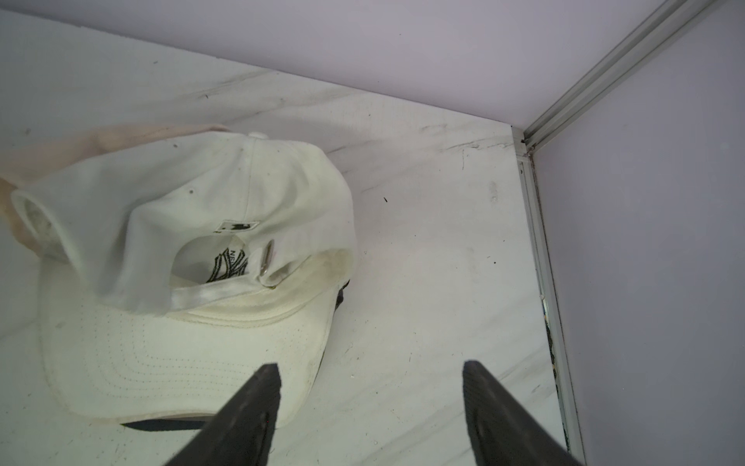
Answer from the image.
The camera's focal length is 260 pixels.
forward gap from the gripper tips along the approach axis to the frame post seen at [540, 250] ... 309 mm
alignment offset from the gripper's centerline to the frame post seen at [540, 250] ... Right: 282 mm, then down: 135 mm
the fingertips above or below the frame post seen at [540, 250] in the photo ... Below
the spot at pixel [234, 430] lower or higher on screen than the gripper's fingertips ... Lower
